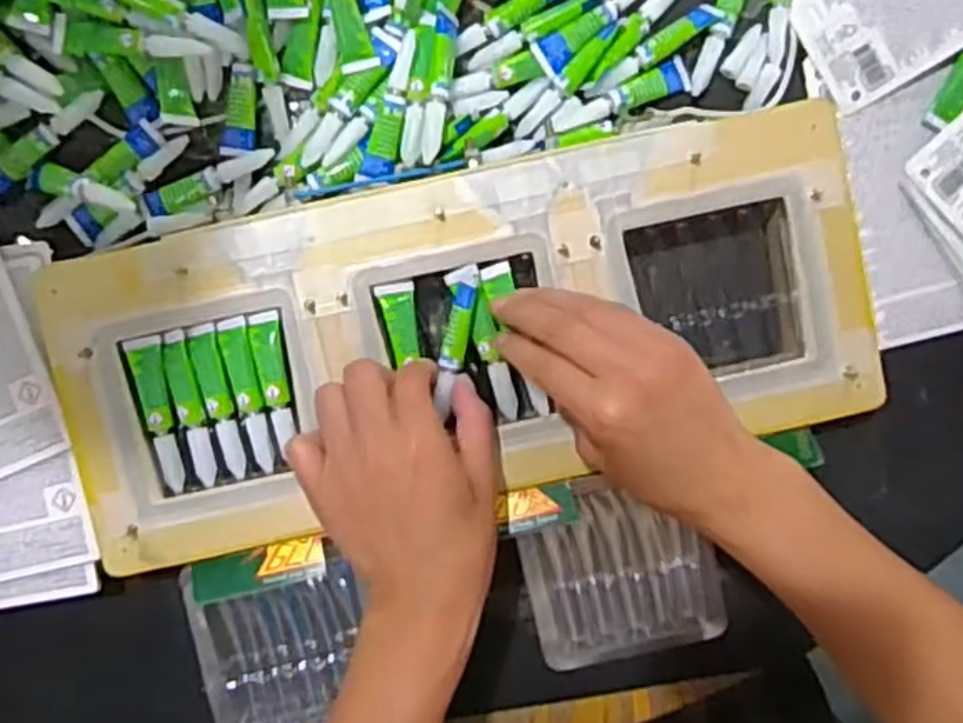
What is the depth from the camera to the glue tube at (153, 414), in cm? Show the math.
Edge pixels: (143, 336), (172, 494)
True size across the line of sight ≈ 8.5 cm
Apparent size = √((172 − 143)² + (494 − 336)²) = 161 px
Focal length ≈ 890 px
Distance from the camera = focal length × true size ÷ apparent size = 890 × 8.5 ÷ 161 = 47.0 cm
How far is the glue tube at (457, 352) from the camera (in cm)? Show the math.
Edge pixels: (464, 266), (447, 420)
True size across the line of sight ≈ 8.1 cm
Apparent size = √((464 − 447)² + (420 − 266)²) = 155 px
Distance from the camera = focal length × true size ÷ apparent size = 890 × 8.1 ÷ 155 = 46.5 cm
